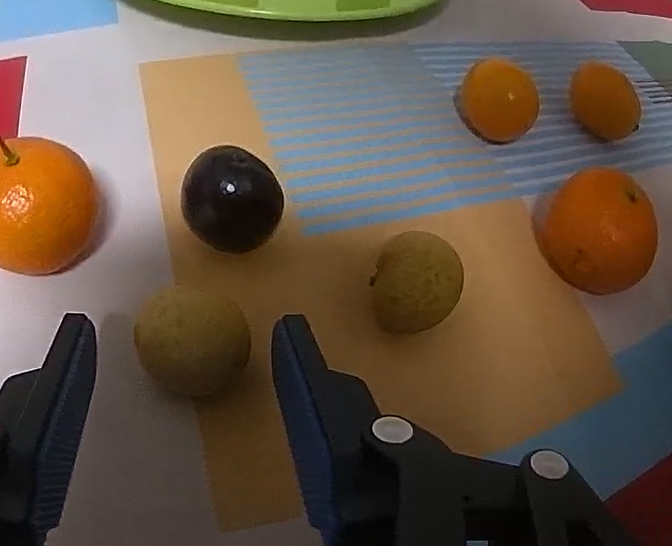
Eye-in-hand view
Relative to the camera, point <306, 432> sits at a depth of 9.1 cm.
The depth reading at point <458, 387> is 14.6 cm.
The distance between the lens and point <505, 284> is 16.9 cm.
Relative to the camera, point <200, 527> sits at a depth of 11.3 cm.
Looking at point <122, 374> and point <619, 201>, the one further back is point <619, 201>.
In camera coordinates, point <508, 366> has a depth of 15.2 cm.
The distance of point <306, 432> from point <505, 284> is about 10.1 cm.
